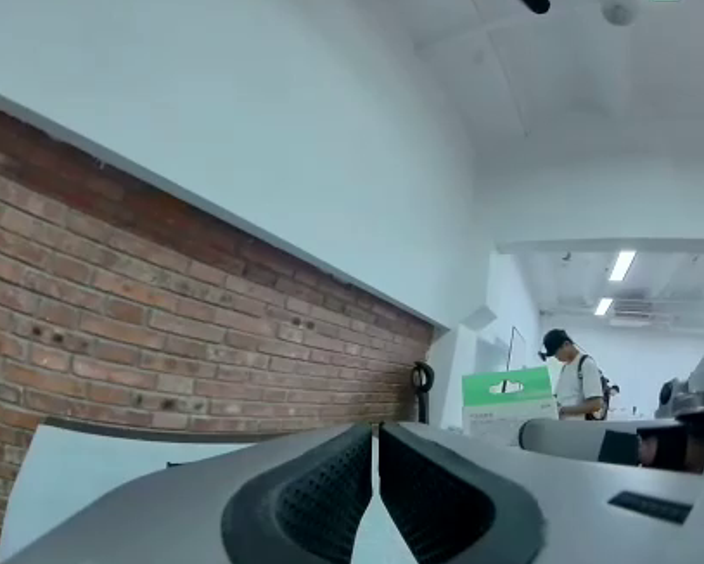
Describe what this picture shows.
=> A gripper's dark textured fingers are in the foreground of a white-walled room with a brick section on the left, and a box and a person stand further back on the right.
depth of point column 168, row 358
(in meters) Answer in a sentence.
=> From the viewpoint of this photo, point column 168, row 358 is 0.673m away.
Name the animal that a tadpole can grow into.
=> A tadpole can grow into a frog.
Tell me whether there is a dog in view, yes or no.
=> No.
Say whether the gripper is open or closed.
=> Closed, or nearly so.
